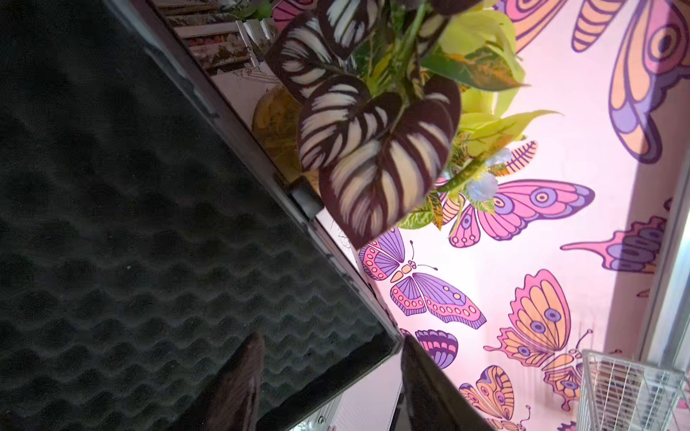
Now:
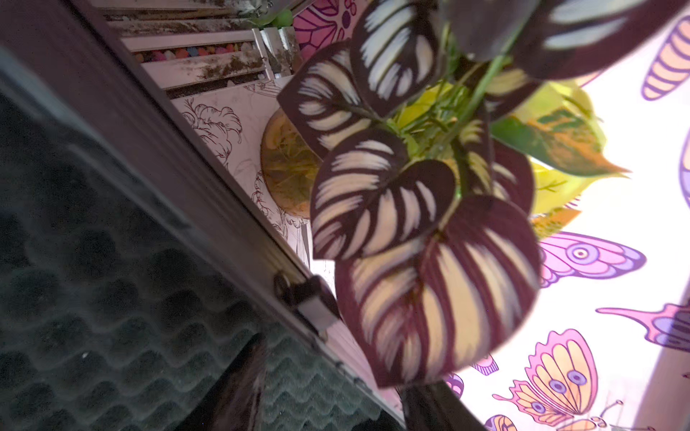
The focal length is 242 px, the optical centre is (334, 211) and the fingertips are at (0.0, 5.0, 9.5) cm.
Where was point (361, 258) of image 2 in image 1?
[337, 164]
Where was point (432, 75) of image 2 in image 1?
[376, 21]
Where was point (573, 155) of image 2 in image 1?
[491, 79]
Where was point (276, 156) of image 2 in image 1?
[267, 135]
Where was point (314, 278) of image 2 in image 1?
[301, 177]
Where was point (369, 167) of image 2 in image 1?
[340, 104]
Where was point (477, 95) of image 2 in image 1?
[411, 36]
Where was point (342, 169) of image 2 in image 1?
[320, 108]
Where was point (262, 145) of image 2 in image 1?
[253, 126]
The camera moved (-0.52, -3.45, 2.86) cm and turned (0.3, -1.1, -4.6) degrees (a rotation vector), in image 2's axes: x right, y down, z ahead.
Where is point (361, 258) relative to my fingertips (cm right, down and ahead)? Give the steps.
Same point in image 1: (337, 164)
Lens distortion: small
With the camera's turn undone = (337, 164) rotated by (-0.3, 1.1, 4.6) degrees = (345, 166)
Parallax in y = 166 - 258 = -92 px
Pixels from centre = 166 - 211 = -45 px
Depth = (focal length × move down - pixels from centre × move ahead) / parallax = (242 × (-3.45) - (-45) × 2.86) / (-92) = (-834.9 - (-128.7)) / (-92) = -706.2 / (-92) = 7.7 cm
Right of the camera = (x - centre x) × depth / focal length = (361 - 334) × 7.7 / 242 = 0.9 cm
Down from the camera = (y - centre y) × depth / focal length = (258 - 211) × 7.7 / 242 = 1.5 cm
From the fingertips = (right, down, depth) - fingertips = (0.9, 1.5, 7.7) - (0.0, 5.0, 9.5) = (0.9, -3.5, -1.8) cm
Would the fingertips close on that exact spot? no
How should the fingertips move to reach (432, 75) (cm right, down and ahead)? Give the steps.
Same point in image 1: (376, 21)
Lens distortion: small, but non-square pixels can throw off triangulation
Depth ≈ 8.3 cm
Right of the camera ≈ 3.3 cm
Down from the camera ≈ -4.4 cm
From the fingertips = (right, down, depth) - fingertips = (3.3, -4.4, 8.3) - (0.0, 5.0, 9.5) = (3.3, -9.4, -1.2) cm
Would the fingertips close on that exact spot? no
